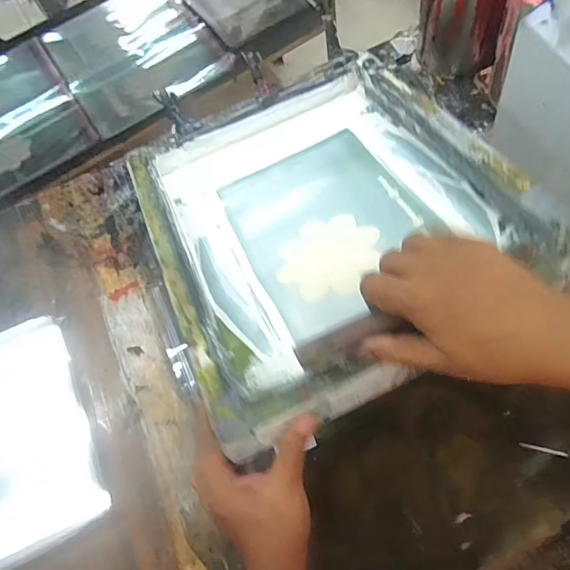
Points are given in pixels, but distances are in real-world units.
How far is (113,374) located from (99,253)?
0.569 ft

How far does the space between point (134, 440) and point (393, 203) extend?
0.387 meters

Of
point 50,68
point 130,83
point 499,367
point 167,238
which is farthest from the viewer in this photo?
point 50,68

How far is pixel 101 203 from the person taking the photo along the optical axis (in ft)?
2.200

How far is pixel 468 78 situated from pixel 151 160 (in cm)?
45.1

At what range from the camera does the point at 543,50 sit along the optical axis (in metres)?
0.389

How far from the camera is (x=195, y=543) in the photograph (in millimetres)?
439

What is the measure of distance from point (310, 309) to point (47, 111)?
1.196 meters

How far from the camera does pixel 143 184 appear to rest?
579 mm

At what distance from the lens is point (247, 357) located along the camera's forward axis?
42.2 centimetres

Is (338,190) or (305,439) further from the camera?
(338,190)

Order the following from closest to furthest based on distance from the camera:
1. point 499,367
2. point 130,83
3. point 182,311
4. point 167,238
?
point 499,367 < point 182,311 < point 167,238 < point 130,83

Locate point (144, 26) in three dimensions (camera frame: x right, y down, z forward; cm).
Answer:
(-37.8, -71.5, 141.2)

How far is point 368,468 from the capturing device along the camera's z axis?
1.156 m

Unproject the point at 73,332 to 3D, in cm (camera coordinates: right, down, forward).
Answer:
(-25.5, 6.4, 58.2)

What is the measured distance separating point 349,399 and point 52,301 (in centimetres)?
44.0

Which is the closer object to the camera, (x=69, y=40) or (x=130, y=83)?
(x=130, y=83)

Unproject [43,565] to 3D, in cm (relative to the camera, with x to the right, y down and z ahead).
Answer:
(-23.8, 28.2, 44.9)

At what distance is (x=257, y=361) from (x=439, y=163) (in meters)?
0.302

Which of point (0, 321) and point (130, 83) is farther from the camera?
point (130, 83)

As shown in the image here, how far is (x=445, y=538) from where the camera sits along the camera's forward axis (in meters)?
0.504

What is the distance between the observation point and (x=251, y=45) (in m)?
1.289

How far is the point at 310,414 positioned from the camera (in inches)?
13.02
